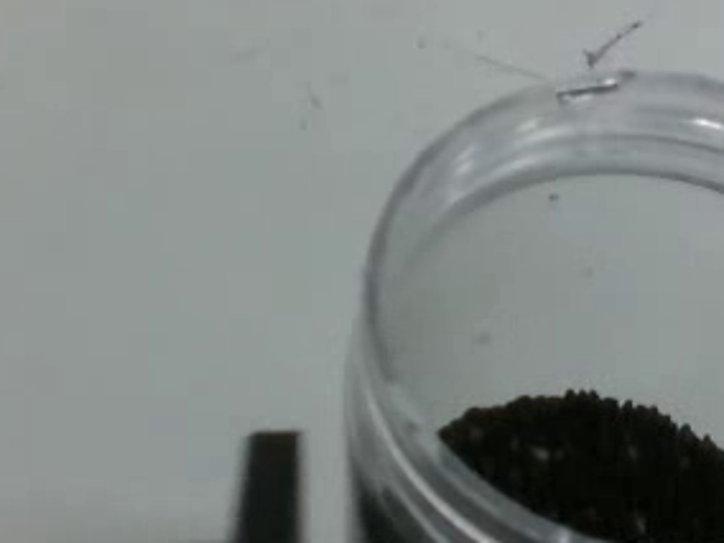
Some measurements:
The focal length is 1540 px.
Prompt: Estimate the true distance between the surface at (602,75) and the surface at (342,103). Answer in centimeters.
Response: Close to 7.0 centimeters.

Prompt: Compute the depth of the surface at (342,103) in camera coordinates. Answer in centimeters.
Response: Looks like 40.7 centimeters.

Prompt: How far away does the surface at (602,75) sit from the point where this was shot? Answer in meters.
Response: 0.412 meters from the camera.

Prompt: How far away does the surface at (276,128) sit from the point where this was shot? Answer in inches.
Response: About 15.8 inches.

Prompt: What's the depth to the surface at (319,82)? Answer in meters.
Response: Close to 0.411 meters.

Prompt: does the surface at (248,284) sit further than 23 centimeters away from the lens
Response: Yes

